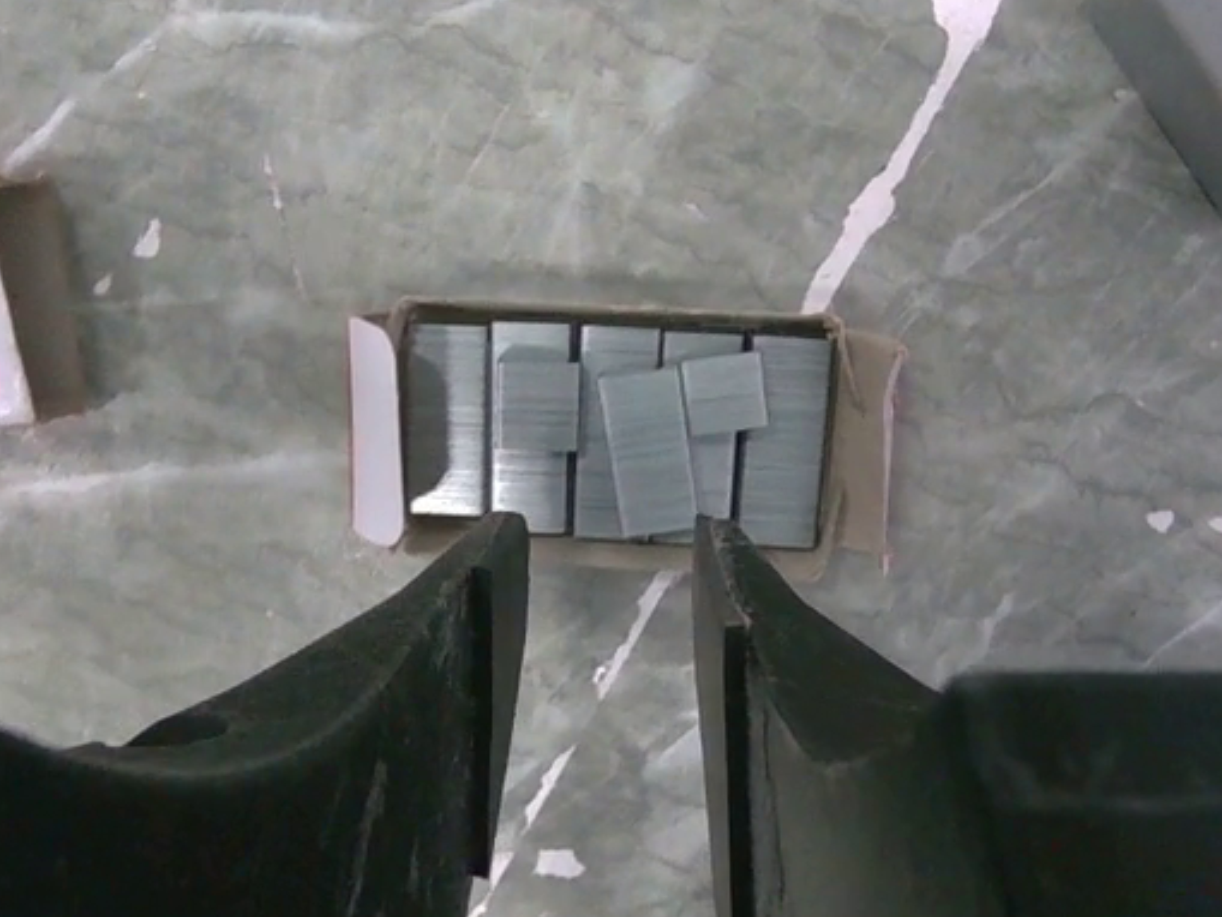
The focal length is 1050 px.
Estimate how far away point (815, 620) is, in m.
0.103
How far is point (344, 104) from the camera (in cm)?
16.3
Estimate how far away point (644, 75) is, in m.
0.162
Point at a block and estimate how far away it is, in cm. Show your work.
Location: (639, 397)
Opposite edges: (638, 373), (660, 530)
Size in the image = √((660 − 638)² + (530 − 373)²) = 159 px
Real size ≈ 2.6 cm
Distance = focal length × real size ÷ size in the image = 1050 × 2.6 ÷ 159 = 17.2 cm
